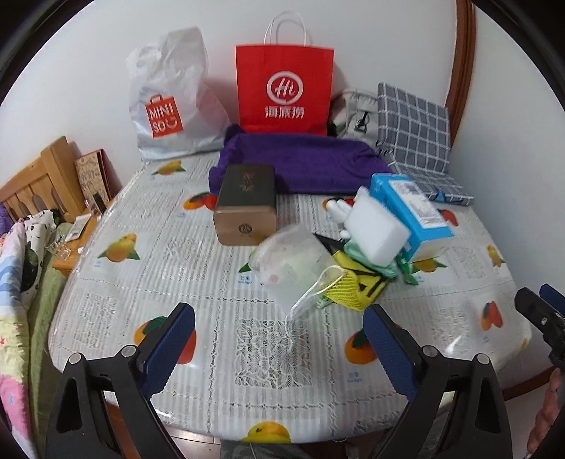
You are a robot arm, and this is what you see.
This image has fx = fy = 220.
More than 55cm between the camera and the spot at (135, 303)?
No.
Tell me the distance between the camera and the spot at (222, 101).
51.3cm.
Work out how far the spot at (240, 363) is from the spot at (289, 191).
28.5cm.
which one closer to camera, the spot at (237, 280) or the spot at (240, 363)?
The spot at (240, 363).
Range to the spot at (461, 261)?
29.4cm.
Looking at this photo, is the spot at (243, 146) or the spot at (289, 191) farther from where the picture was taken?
The spot at (243, 146).
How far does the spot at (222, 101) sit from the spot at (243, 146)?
20.4cm.
